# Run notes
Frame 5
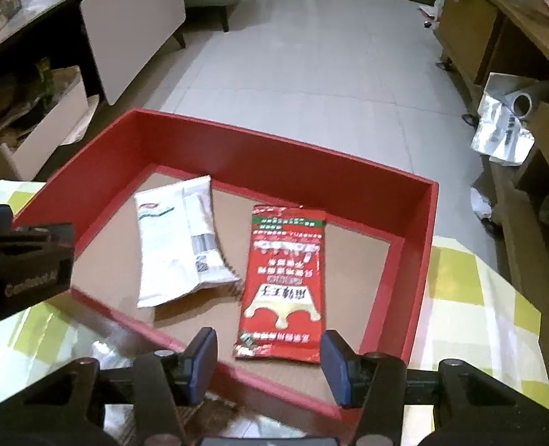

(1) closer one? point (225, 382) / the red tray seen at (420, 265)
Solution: point (225, 382)
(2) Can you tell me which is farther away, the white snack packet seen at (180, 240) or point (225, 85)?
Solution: point (225, 85)
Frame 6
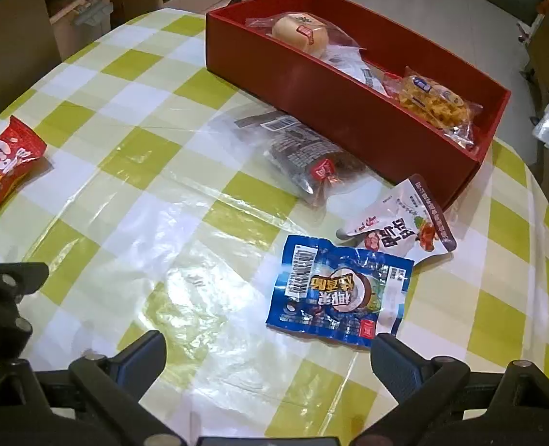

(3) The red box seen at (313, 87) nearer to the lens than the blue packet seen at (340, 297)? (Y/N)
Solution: N
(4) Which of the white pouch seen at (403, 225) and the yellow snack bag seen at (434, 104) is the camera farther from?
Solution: yellow snack bag
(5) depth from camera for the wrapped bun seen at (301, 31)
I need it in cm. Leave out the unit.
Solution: 32.1
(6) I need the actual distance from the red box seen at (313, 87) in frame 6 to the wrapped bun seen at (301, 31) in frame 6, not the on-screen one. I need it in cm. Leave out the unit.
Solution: 8.0
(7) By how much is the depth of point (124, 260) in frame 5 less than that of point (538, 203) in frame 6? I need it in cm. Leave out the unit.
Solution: 6.6
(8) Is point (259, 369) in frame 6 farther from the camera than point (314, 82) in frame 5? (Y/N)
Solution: N
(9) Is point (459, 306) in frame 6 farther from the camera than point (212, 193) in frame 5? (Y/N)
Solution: N
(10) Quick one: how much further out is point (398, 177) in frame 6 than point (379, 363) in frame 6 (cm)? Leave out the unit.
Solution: 17.4
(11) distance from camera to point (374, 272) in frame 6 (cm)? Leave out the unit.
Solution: 23.8
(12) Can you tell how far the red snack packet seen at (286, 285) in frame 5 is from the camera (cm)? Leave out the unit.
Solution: 25.6
